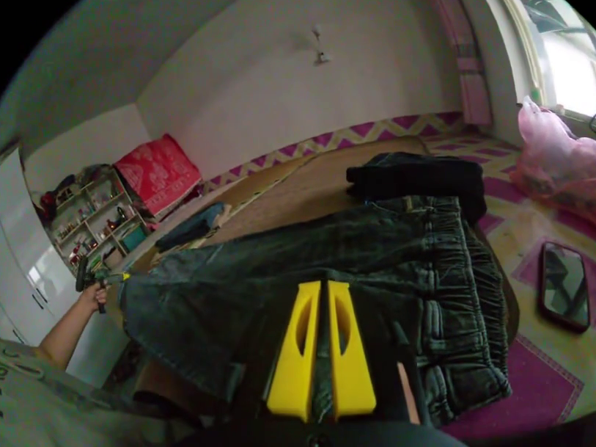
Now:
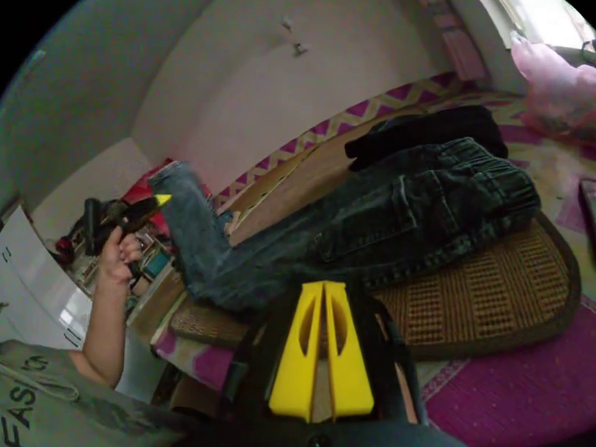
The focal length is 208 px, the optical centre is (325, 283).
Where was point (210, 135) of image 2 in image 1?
[215, 121]
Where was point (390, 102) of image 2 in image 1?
[394, 128]
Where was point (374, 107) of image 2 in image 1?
[377, 130]
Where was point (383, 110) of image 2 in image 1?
[385, 135]
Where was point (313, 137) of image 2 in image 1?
[313, 146]
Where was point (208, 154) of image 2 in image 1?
[208, 139]
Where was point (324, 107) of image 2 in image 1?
[330, 120]
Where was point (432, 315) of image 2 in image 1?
hidden
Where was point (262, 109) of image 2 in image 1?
[271, 108]
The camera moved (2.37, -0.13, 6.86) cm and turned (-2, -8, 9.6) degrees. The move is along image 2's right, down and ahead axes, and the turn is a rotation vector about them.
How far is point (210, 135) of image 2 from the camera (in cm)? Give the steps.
In image 1: (215, 121)
Lens distortion: too large to triangulate
Depth: about 233.6 cm
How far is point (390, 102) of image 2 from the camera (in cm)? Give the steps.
In image 1: (394, 128)
Lens distortion: too large to triangulate
Depth: about 165.1 cm
